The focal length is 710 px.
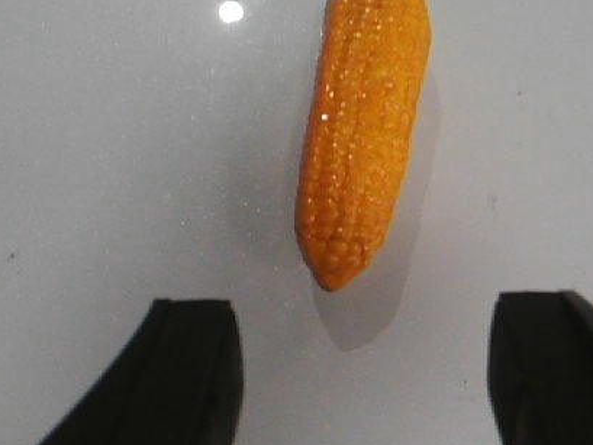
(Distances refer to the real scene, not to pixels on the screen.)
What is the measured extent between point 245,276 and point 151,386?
0.676 ft

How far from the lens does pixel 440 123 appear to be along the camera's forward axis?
310mm

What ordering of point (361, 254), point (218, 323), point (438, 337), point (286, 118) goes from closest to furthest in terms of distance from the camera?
1. point (218, 323)
2. point (361, 254)
3. point (438, 337)
4. point (286, 118)

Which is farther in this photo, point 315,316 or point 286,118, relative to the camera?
point 286,118

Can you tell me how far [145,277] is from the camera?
11.78 inches

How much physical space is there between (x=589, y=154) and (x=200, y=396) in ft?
0.851

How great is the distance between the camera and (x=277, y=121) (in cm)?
31.5

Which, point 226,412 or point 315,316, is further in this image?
point 315,316

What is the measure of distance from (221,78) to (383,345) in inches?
5.40

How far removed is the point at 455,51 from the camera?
0.319 m

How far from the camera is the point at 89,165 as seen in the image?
0.313m

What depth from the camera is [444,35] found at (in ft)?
1.054

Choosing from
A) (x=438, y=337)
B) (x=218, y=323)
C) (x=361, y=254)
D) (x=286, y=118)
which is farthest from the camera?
(x=286, y=118)

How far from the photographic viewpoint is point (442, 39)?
12.64 inches

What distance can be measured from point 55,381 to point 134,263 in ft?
0.171

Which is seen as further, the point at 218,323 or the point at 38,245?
the point at 38,245

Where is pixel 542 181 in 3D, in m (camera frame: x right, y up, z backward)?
(0.106, 0.017, -0.301)

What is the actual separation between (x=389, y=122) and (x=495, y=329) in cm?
16.9

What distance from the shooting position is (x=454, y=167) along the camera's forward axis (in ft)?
0.999

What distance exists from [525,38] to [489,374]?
0.243m

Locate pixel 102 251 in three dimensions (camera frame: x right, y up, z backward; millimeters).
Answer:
(-79, -11, -303)

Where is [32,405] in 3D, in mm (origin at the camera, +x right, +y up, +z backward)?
(-99, -68, -289)

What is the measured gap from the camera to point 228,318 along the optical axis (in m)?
0.106
